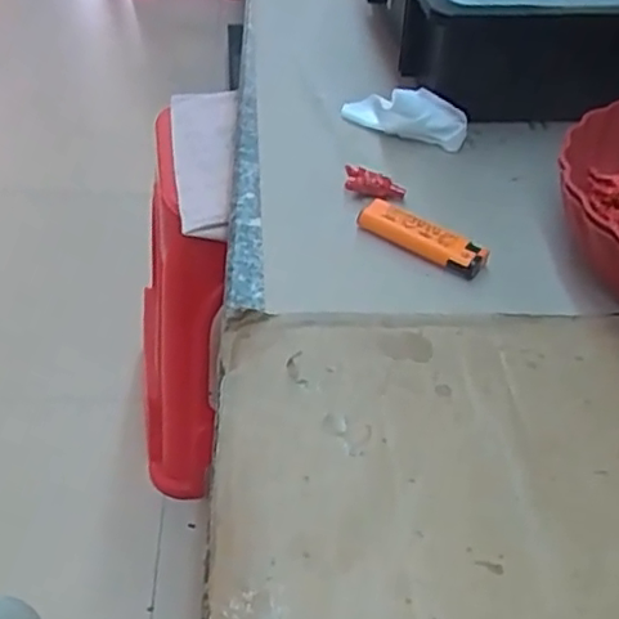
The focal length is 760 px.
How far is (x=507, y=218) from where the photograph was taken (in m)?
0.521

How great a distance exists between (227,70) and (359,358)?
237.9 cm

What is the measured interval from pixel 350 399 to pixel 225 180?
62.4 cm

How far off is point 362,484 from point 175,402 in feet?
2.668

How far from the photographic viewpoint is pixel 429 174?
577 mm

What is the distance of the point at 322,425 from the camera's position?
353 millimetres

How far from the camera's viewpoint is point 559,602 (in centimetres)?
29.9

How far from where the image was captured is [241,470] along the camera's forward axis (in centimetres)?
33.5

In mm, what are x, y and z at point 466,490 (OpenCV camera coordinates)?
(69, 80, 333)

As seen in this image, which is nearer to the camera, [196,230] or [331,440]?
[331,440]

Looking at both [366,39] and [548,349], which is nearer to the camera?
[548,349]

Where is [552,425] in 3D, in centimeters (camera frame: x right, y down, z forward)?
(11.7, 5.6, 36.5)

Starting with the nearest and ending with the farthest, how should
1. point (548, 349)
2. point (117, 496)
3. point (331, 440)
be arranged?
point (331, 440), point (548, 349), point (117, 496)

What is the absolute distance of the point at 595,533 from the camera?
1.063 feet

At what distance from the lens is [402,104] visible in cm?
54.7

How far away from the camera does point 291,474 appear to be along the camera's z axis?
33.4 centimetres

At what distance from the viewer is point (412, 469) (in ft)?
1.114

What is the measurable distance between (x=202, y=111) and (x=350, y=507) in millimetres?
842

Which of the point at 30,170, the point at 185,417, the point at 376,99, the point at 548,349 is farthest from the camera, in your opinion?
the point at 30,170

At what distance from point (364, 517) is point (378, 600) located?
37 mm

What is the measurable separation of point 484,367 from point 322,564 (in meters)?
0.139

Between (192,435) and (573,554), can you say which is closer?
(573,554)

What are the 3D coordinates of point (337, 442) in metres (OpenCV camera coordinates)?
(0.013, 0.061, 0.348)
